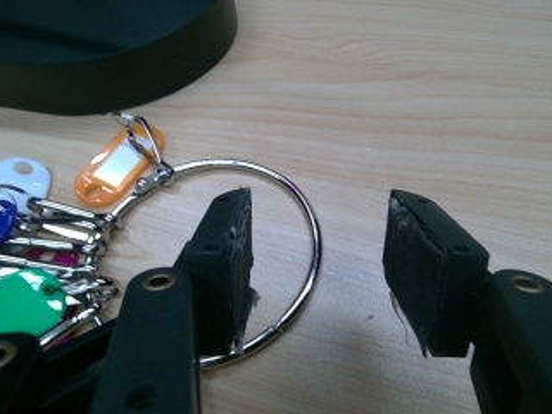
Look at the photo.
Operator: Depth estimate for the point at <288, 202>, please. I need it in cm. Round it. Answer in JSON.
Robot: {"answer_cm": 15}
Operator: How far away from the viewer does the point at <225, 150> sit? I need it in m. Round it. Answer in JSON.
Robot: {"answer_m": 0.17}
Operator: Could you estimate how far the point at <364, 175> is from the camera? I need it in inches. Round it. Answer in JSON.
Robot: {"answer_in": 6}
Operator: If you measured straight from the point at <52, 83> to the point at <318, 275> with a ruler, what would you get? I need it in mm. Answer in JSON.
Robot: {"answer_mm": 150}
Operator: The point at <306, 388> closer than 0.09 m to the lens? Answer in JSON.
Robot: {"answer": false}
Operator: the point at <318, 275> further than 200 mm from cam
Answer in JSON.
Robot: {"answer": false}
